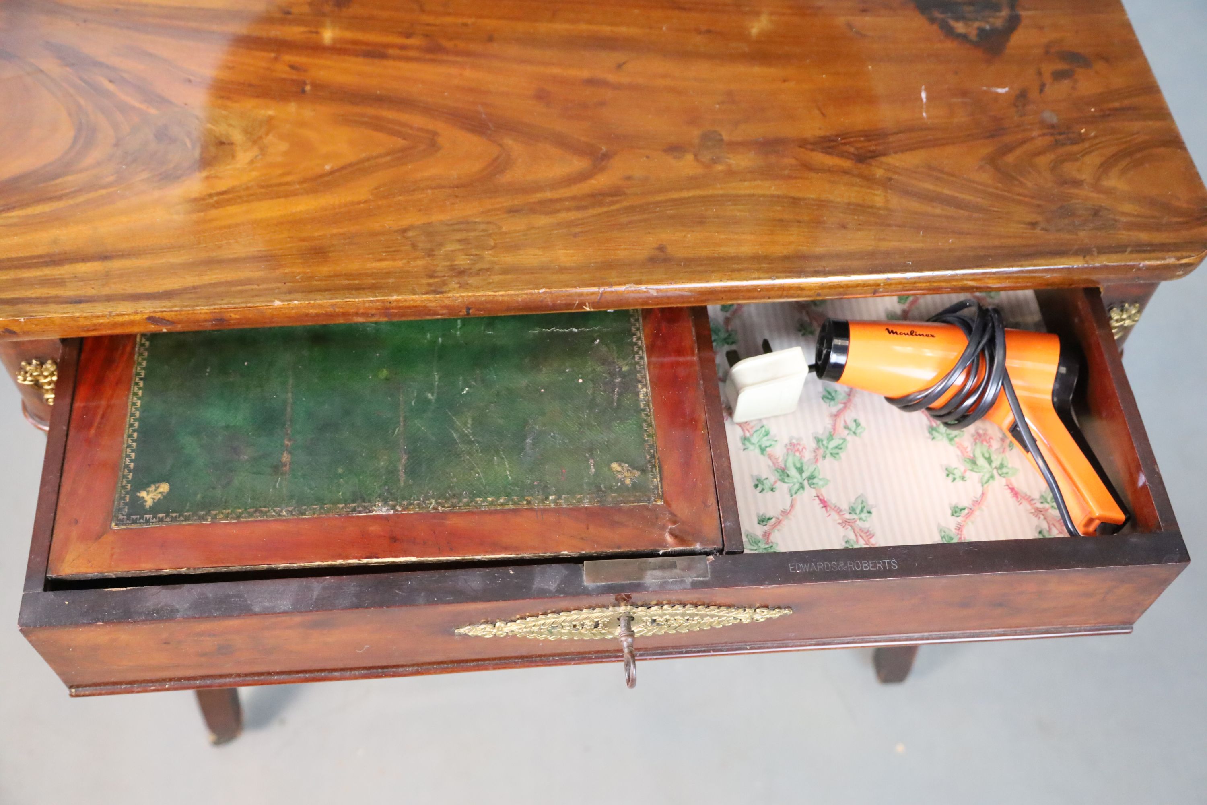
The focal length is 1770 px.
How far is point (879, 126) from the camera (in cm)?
108.3
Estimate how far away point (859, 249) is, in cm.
103.9
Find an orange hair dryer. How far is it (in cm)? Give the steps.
Location: (979, 391)
Opposite edges: (827, 319), (1124, 514)
Size in pixels = √((1124 − 827)² + (514 − 319)²) = 355 px
Real size ≈ 22.6 cm
Depth = focal length × real size / size in pixels = 1770 × 22.6 / 355 = 112.7 cm
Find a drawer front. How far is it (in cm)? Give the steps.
Location: (511, 595)
Opposite edges: (38, 646), (1170, 527)
Size in pixels = √((1170 − 38)² + (646 − 527)²) = 1138 px
Real size ≈ 66.2 cm
Depth = focal length × real size / size in pixels = 1770 × 66.2 / 1138 = 103.0 cm
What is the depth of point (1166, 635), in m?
1.346
